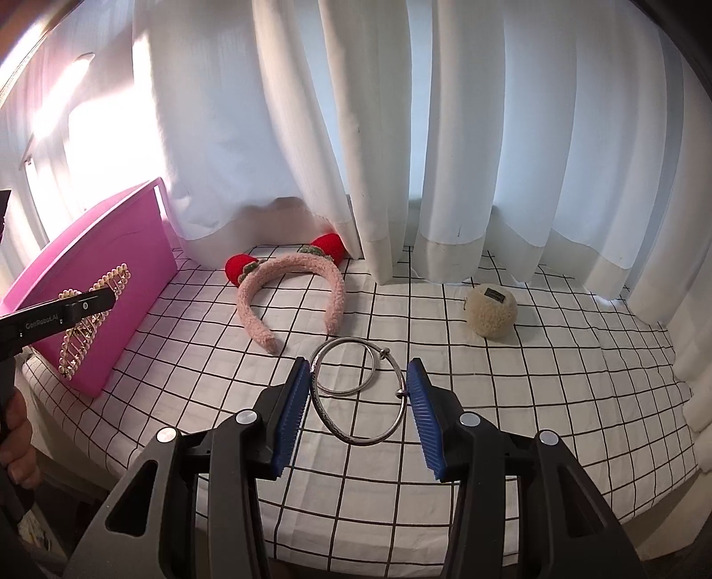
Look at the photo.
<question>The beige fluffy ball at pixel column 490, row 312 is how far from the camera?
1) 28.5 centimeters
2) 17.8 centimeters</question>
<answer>1</answer>
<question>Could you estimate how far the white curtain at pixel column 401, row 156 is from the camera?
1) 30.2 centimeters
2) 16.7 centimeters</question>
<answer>1</answer>
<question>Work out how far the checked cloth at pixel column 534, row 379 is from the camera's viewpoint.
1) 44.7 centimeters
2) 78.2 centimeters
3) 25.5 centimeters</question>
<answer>3</answer>
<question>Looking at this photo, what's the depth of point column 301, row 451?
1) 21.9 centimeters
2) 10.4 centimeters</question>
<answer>1</answer>
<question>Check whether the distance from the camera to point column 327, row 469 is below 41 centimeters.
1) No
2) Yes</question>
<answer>2</answer>
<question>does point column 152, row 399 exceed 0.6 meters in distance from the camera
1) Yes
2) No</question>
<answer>2</answer>
